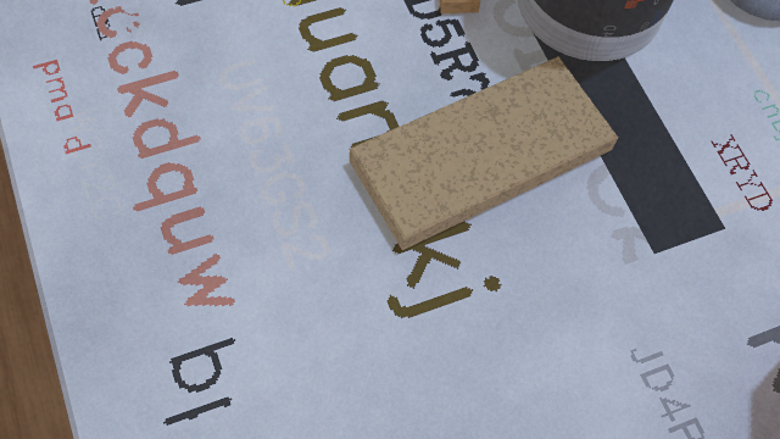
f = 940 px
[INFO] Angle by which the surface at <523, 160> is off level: 0°
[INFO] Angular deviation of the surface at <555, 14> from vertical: 1°
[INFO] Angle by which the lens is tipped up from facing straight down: 26°
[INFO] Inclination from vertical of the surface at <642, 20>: 0°
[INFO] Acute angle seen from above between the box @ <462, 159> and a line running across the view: 29°
